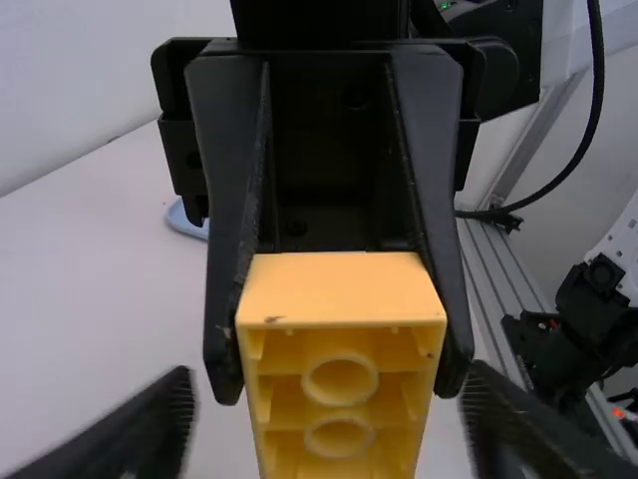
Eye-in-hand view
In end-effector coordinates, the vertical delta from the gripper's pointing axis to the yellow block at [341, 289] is 37 mm up.
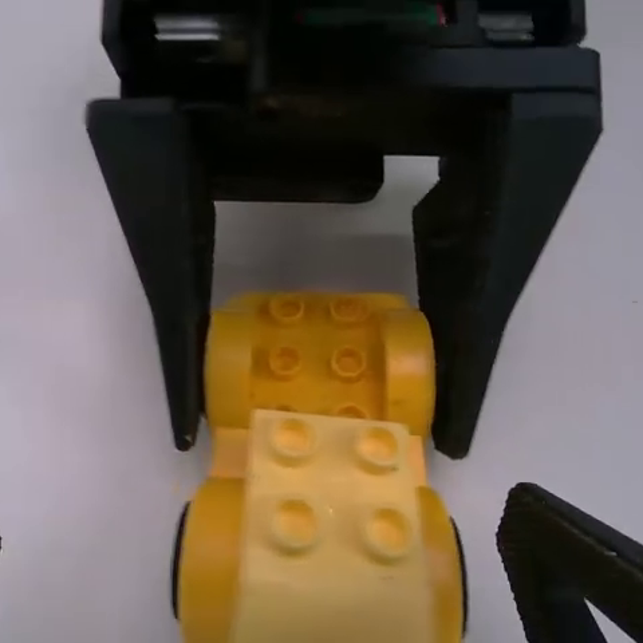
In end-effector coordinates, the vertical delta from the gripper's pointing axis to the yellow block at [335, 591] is 10 mm down.
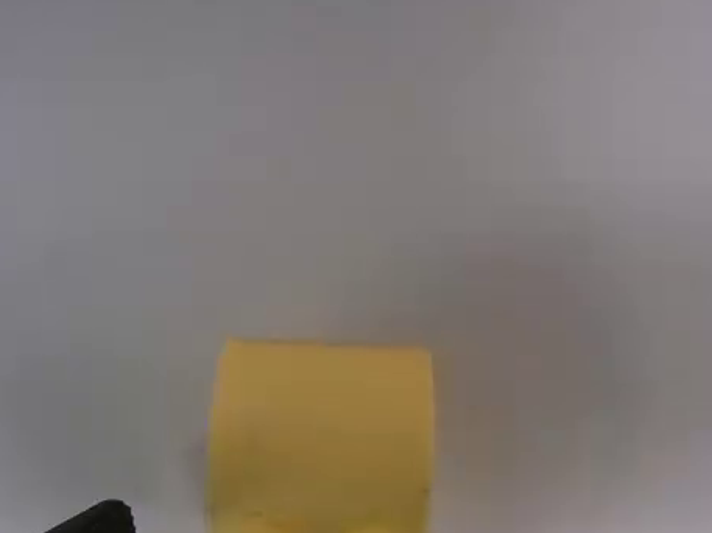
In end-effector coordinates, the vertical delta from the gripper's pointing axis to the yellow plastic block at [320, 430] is 22 mm up.
